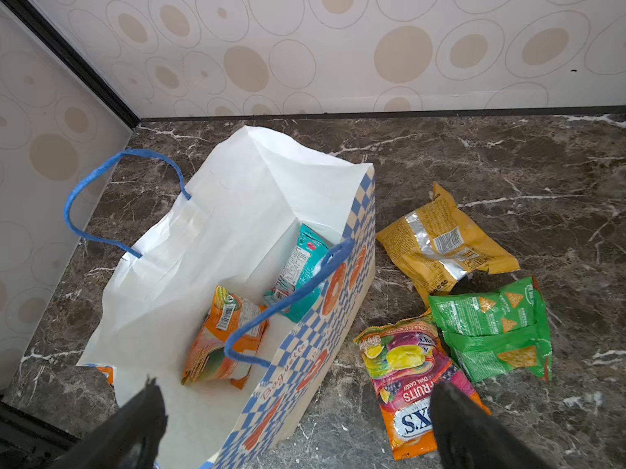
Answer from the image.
**Question:** Scanning the photo from top to bottom, do you reach the yellow packet at (434,242) after the green packet at (469,314)?
[A] no [B] yes
**Answer:** A

**Question:** Scanning the gripper right-to-left across the camera view, does it line up with the green packet at (469,314) after or before crossing where it is now?
[A] before [B] after
**Answer:** A

